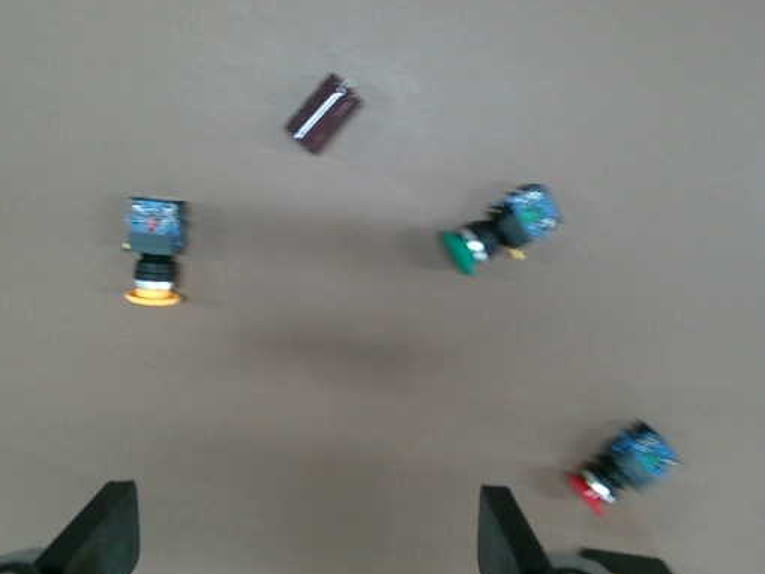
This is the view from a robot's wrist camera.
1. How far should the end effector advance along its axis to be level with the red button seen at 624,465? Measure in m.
0.277 m
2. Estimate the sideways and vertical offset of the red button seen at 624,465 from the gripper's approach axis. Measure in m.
0.228 m right, then 0.114 m down
